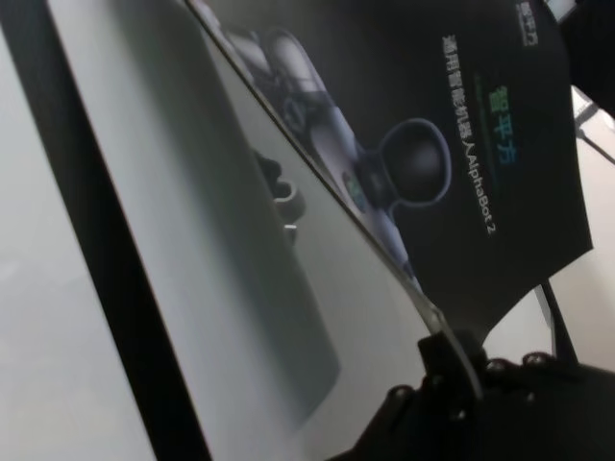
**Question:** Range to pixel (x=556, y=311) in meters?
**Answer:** Roughly 1.24 meters from the viewpoint.

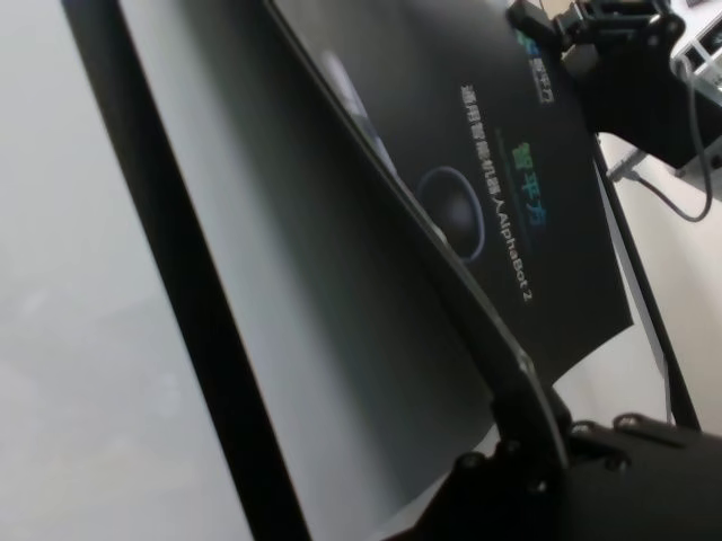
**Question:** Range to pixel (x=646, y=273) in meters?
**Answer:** Roughly 1.28 meters from the viewpoint.

